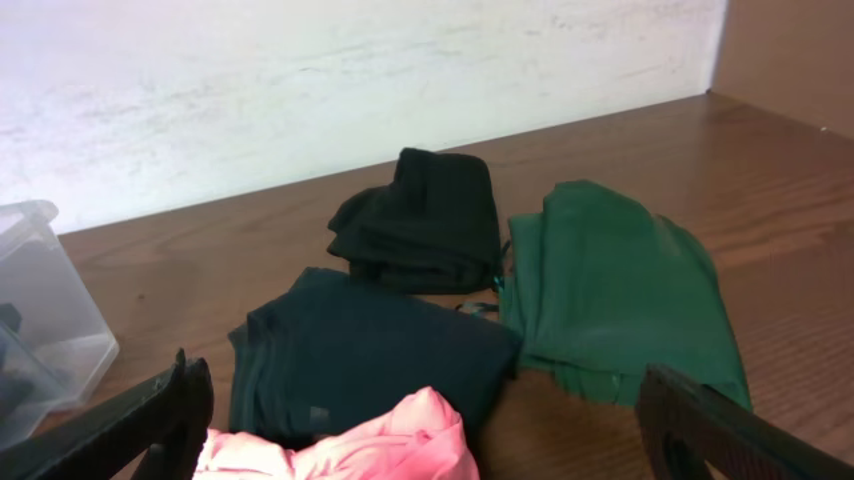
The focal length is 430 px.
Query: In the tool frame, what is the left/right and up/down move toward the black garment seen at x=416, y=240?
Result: 7 mm left; 73 mm down
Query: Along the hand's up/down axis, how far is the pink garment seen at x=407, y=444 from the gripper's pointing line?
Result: 104 mm down
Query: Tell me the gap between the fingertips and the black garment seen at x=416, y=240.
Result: 251 mm
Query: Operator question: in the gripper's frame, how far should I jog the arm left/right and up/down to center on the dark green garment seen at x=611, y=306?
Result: 114 mm right; 75 mm down
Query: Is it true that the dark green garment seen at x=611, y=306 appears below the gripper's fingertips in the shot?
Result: no
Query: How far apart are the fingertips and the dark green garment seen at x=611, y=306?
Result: 203 mm
